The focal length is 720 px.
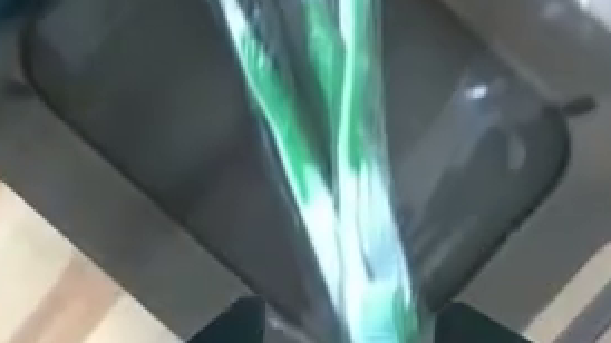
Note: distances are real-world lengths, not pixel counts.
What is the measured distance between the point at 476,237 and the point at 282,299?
2.82 inches

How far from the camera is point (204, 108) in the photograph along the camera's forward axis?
248mm

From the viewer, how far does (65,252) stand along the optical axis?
24.7 centimetres

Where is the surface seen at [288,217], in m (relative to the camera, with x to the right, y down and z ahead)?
(-0.006, 0.016, 0.250)

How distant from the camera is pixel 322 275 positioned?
24.1 cm

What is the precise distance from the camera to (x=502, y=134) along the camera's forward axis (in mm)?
255

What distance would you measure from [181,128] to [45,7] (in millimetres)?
60

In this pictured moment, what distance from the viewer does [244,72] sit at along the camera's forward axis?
24.0 centimetres

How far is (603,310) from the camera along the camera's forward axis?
25.8 centimetres

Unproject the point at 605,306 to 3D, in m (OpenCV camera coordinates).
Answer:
(0.107, 0.049, 0.258)

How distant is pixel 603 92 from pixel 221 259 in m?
0.146

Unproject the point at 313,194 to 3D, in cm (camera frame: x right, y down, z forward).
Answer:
(0.2, 0.8, 23.6)

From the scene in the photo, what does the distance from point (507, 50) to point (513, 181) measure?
0.045 m

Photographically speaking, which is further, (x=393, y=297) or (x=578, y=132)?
(x=578, y=132)

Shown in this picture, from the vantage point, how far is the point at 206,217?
0.248 meters

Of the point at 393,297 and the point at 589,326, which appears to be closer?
the point at 393,297

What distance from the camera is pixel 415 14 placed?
0.826 ft

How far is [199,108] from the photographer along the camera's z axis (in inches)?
9.74

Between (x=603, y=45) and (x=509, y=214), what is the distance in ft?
0.221

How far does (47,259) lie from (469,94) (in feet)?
0.514
